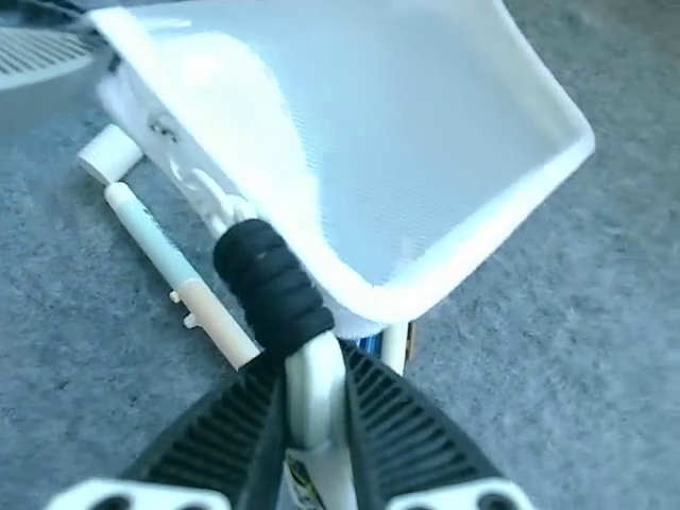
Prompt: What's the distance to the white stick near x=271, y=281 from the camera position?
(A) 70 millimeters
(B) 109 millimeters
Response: (B)

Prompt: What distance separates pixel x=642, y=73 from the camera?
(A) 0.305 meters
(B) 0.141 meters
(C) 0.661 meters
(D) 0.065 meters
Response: (A)

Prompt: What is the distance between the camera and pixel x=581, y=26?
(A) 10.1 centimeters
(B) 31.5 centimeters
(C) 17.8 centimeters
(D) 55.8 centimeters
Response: (B)

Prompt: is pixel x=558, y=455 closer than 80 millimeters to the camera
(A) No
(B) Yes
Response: (A)

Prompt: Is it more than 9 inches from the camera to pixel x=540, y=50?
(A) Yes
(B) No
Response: (A)

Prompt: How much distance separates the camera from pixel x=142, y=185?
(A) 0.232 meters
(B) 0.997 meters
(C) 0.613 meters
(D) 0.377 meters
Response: (A)

